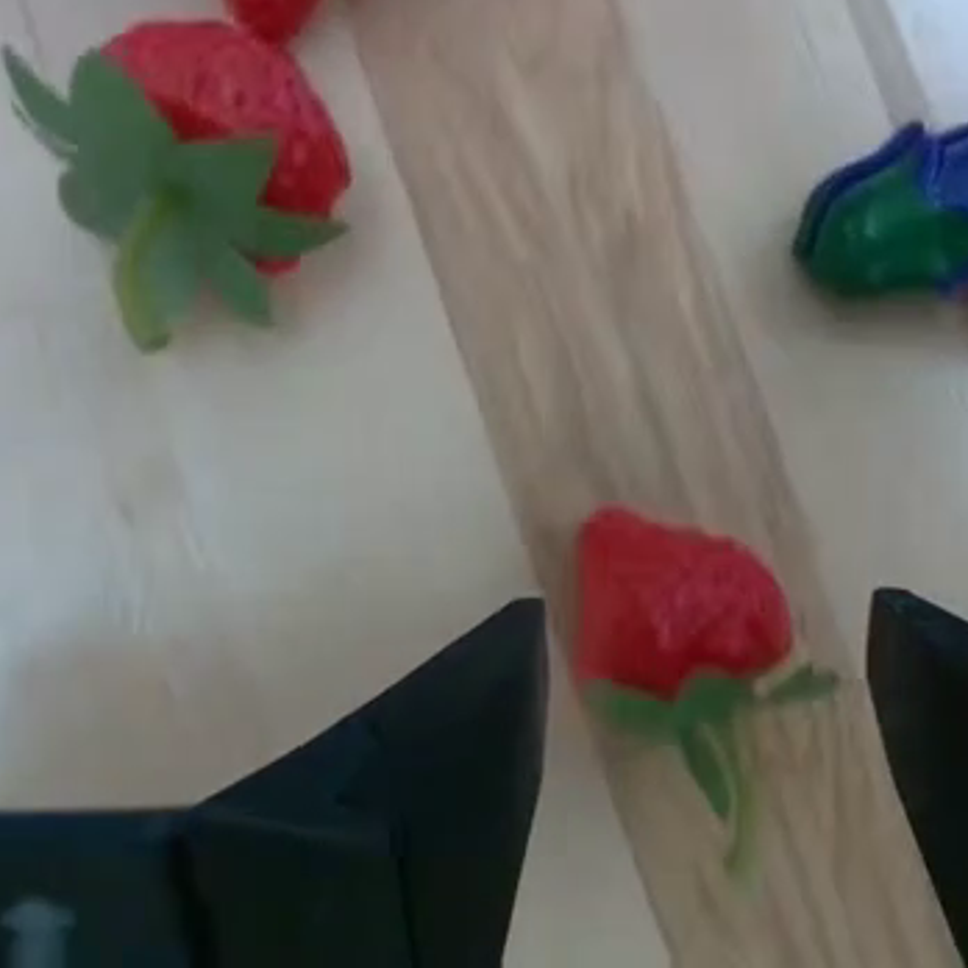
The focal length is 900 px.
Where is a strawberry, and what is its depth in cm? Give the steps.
Position in the image: (682, 638)
Edge pixels: (623, 728), (780, 590)
Apparent span = sqrt((780 - 623)^2 + (728 - 590)^2) = 209 px
True span ≈ 2.8 cm
Depth = focal length * true span / apparent span = 900 * 2.8 / 209 = 12.1 cm
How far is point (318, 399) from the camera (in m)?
0.134
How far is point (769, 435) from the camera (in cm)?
15.3
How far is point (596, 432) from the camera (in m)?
0.145
